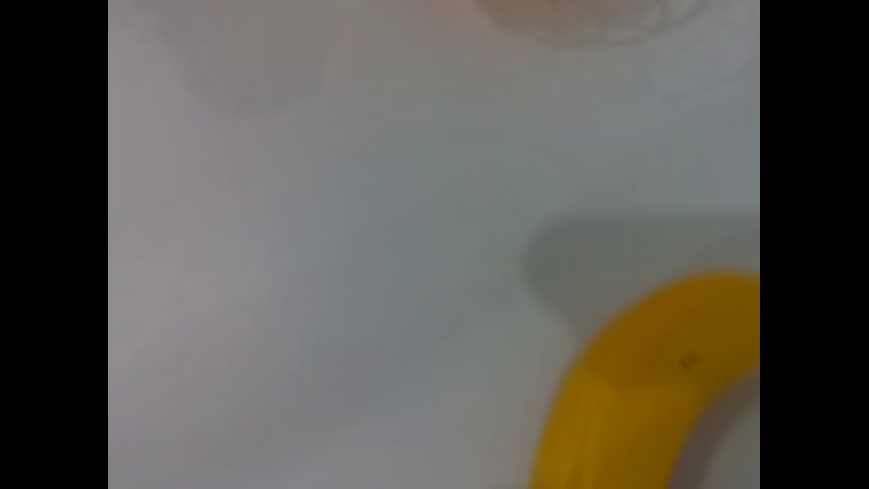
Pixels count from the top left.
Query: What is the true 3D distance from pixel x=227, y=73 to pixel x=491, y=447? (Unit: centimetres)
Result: 18.3 cm
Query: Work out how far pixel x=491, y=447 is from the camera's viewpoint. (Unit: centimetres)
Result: 20.0 cm
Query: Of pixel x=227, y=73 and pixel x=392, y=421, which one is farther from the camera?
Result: pixel x=227, y=73
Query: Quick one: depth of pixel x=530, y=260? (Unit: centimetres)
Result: 22.0 cm
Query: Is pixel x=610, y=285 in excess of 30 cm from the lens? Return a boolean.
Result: false
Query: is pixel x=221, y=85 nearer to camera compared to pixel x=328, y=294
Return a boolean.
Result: false
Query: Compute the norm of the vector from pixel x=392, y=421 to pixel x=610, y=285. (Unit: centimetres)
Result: 8.8 cm
